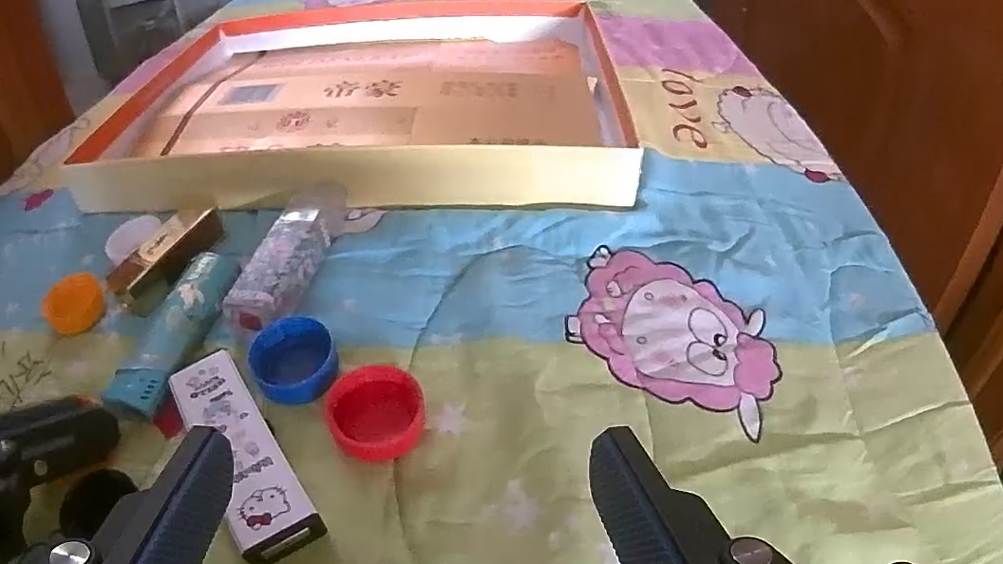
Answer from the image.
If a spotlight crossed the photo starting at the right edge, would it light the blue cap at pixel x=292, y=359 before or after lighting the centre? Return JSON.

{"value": "after"}

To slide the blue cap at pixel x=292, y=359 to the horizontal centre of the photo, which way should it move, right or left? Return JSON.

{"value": "right"}

